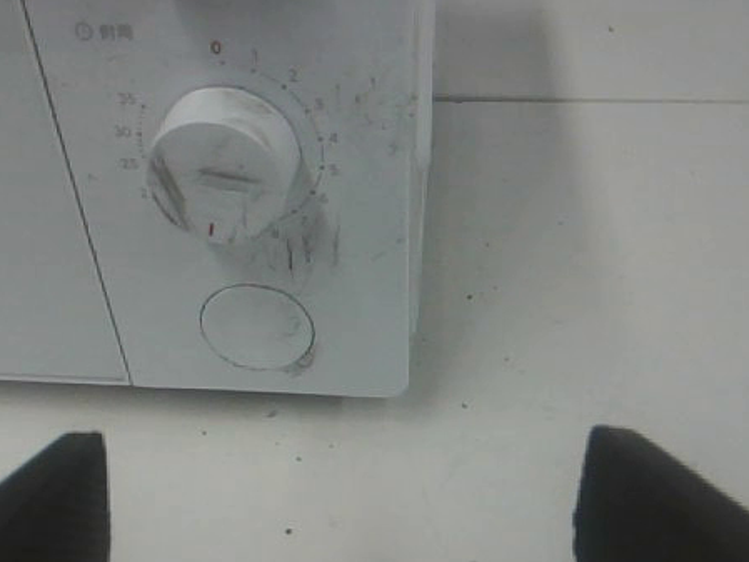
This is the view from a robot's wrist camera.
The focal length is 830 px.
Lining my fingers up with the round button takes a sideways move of 2.5 centimeters to the left.
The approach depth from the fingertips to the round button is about 13.4 centimeters.
